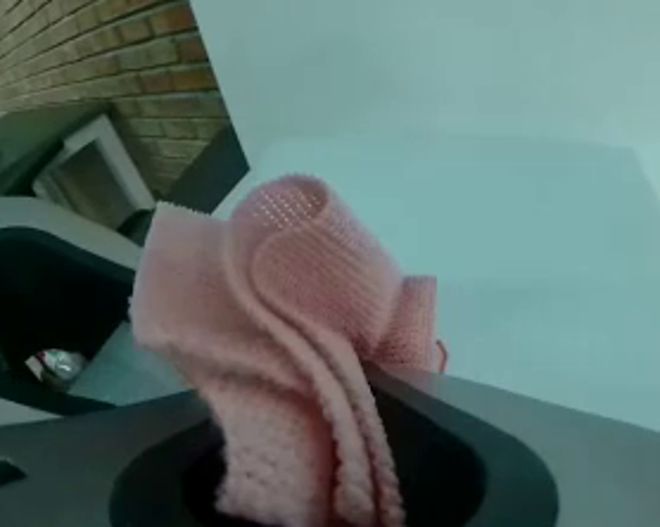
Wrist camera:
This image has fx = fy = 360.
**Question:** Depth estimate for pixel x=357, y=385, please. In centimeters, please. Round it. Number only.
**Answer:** 10

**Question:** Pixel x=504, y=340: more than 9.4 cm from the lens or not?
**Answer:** yes

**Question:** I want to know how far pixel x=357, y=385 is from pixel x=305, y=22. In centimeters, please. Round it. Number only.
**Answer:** 25

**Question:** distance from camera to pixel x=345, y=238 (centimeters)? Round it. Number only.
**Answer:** 10

